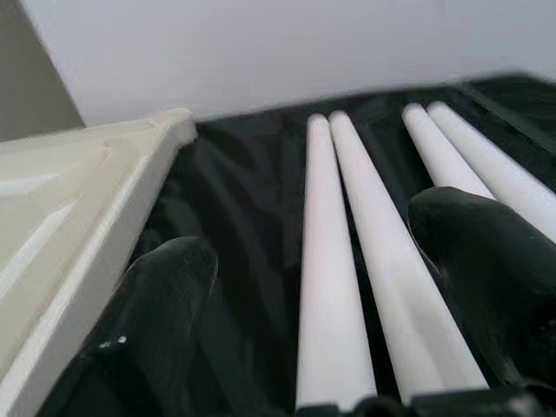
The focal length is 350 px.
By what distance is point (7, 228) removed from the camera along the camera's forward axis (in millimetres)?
312

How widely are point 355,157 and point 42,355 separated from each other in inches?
9.59

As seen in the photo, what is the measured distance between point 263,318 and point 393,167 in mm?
180

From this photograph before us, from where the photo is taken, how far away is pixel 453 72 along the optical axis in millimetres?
447

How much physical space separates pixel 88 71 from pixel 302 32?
27.4cm

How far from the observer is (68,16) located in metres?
0.412

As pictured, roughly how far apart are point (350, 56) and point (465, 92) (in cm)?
14.9

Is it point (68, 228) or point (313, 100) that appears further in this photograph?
point (313, 100)

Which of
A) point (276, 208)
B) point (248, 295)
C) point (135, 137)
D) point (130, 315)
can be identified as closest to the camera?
point (130, 315)

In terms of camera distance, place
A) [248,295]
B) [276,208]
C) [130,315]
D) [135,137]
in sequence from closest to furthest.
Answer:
[130,315], [248,295], [276,208], [135,137]

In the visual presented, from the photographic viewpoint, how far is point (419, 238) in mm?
97

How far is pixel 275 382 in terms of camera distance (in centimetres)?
17.5

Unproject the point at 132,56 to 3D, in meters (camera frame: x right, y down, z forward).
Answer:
(-0.182, -0.183, 0.434)

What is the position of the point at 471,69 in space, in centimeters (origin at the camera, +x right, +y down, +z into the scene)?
(24.4, -17.2, 44.4)

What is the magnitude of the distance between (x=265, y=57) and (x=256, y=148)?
12.1cm

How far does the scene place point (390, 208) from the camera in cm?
22.8

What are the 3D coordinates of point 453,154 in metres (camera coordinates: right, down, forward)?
(0.138, -0.040, 0.277)

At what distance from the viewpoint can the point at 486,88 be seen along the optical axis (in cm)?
44.6

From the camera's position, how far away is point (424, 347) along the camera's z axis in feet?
0.474

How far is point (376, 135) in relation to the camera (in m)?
0.364

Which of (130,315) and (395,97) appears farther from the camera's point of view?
(395,97)

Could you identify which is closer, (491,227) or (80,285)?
(491,227)
